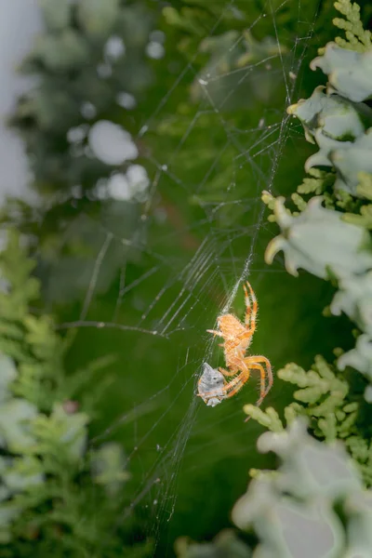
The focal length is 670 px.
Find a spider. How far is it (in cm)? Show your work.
Pixel: (237, 355)
Edge pixels: (246, 420), (248, 283)
Apparent size = √((248 - 246)² + (420 - 283)²) = 137 px
Physical size ≈ 2.5 cm
Distance from the camera = focal length × physical size / apparent size = 670 × 2.5 / 137 = 12.2 cm
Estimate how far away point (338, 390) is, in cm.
9.6
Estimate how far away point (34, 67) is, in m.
0.16
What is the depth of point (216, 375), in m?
0.12
